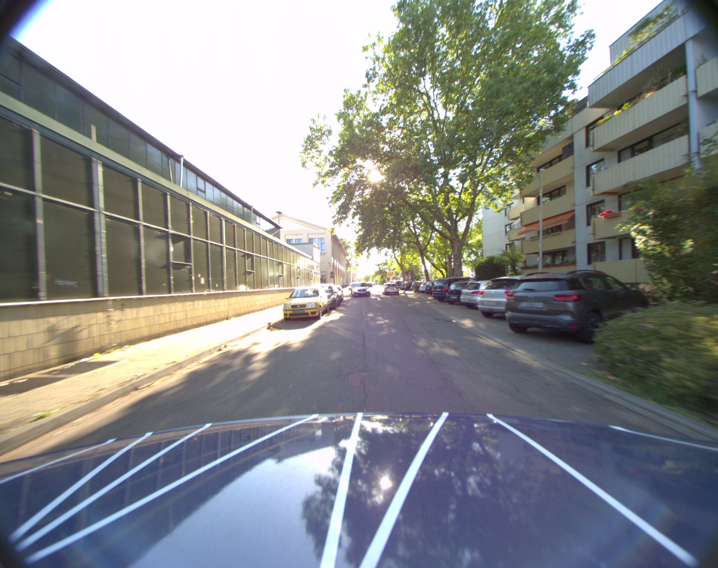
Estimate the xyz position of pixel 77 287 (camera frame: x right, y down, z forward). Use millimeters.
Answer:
(-5777, 11, 5149)

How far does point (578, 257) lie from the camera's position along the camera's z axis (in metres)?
18.6

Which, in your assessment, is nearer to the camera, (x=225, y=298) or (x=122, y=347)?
(x=122, y=347)

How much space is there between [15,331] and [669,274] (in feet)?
54.6

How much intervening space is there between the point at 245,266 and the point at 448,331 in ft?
32.1

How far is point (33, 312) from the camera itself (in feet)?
14.3

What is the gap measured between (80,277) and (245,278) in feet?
23.9

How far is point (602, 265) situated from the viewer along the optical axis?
15.3 m

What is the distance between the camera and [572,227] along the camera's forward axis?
68.5 feet

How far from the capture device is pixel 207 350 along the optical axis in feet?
20.9

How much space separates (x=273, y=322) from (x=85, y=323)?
5.92m

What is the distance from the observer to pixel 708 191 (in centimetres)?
721

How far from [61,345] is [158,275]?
282 centimetres

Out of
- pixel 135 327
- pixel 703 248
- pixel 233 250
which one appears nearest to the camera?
pixel 135 327

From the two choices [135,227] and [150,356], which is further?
[135,227]

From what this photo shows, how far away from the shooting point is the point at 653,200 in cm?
887

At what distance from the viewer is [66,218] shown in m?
4.97

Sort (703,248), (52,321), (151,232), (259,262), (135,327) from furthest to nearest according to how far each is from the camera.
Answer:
1. (259,262)
2. (703,248)
3. (151,232)
4. (135,327)
5. (52,321)

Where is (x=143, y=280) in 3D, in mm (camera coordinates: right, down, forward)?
(-5713, -155, 6643)

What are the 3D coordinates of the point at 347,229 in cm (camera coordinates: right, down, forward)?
(-108, -490, 2147)

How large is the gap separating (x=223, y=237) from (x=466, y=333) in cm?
1037

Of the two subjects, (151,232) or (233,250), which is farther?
(233,250)

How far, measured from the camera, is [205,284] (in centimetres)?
930
